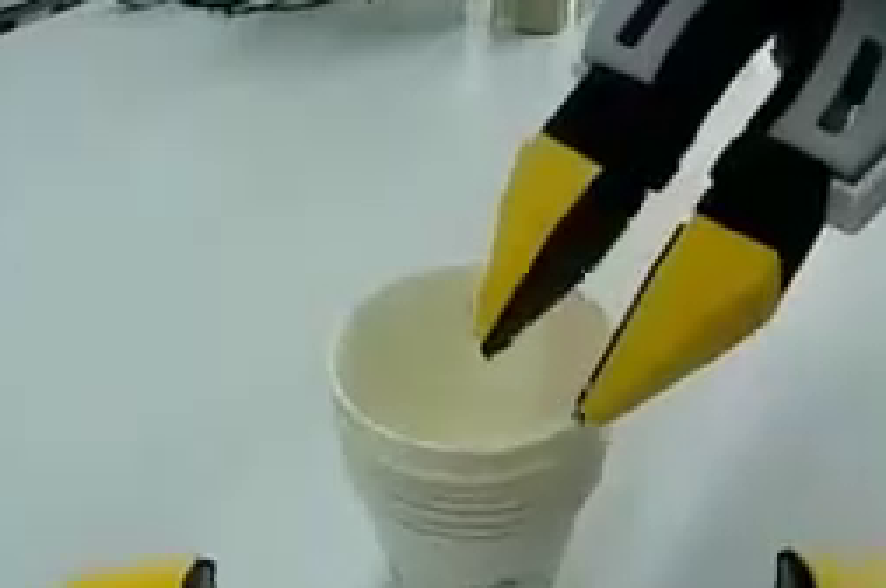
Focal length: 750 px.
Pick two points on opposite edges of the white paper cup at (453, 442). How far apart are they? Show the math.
Physical size ≈ 6.2 cm
Endpoints: (344, 442), (604, 442)
Apparent size = 604 − 344 = 260 px
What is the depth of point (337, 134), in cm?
58.7
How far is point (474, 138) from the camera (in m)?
0.58
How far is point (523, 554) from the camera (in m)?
0.18
